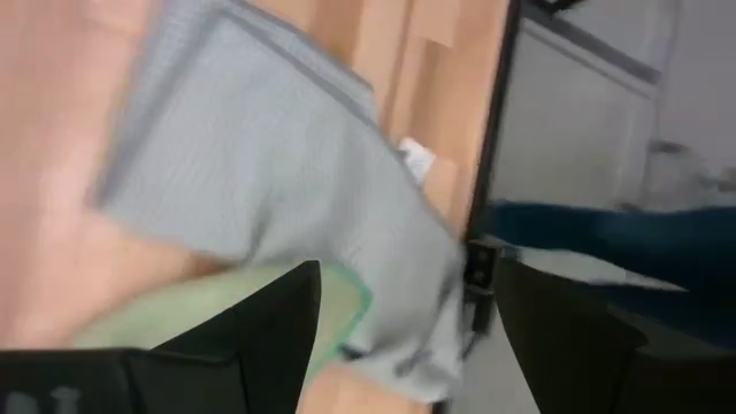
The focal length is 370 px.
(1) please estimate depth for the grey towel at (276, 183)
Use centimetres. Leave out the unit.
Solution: 29
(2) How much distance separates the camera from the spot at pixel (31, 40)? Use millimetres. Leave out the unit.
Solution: 227
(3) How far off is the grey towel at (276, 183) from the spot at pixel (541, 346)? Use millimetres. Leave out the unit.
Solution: 241
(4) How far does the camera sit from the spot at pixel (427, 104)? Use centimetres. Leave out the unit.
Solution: 34
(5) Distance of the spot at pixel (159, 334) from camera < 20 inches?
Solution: Yes
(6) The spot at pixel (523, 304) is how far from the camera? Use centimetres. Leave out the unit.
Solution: 9
